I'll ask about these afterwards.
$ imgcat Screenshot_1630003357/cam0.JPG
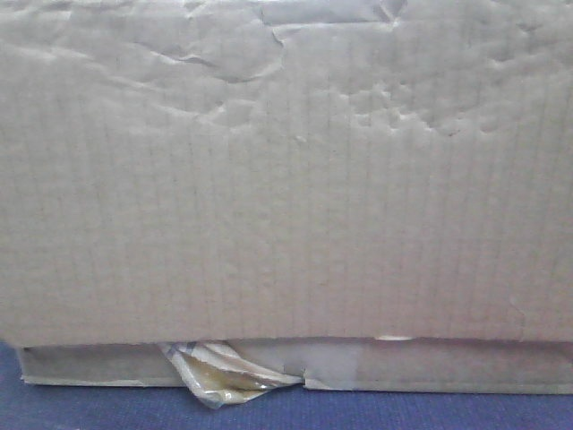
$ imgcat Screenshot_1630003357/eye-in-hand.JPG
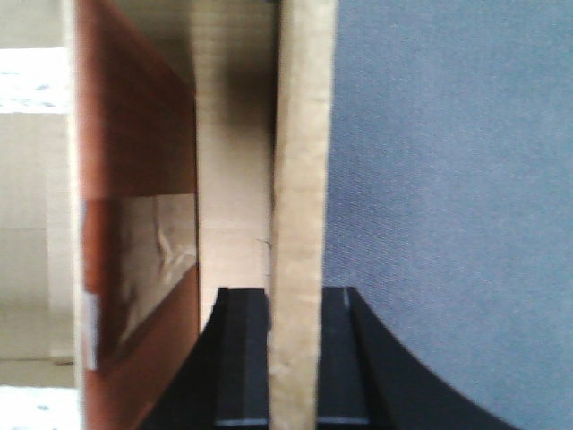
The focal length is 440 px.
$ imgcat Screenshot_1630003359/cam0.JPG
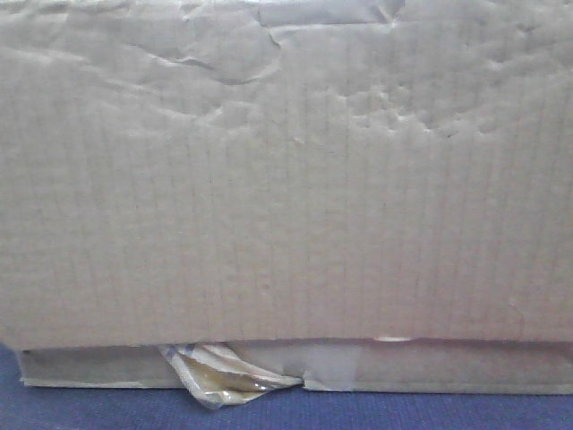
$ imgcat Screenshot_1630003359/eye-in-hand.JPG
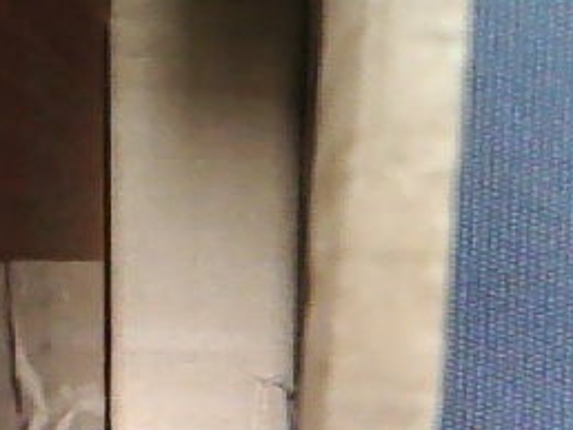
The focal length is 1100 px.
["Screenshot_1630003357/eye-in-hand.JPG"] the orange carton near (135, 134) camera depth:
12.5 centimeters.
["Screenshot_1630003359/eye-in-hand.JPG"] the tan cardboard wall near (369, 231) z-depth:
7.1 centimeters.
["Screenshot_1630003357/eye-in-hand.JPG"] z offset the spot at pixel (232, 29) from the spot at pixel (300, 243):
18.4 centimeters.
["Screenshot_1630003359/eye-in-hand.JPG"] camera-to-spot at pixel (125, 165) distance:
25.6 centimeters.
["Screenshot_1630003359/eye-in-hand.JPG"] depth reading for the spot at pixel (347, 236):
7.1 centimeters.
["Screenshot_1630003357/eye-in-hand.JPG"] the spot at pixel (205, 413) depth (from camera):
7.2 centimeters.
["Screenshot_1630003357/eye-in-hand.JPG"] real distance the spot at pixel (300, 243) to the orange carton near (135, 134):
7.4 centimeters.
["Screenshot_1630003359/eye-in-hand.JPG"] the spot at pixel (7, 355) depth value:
14.6 centimeters.
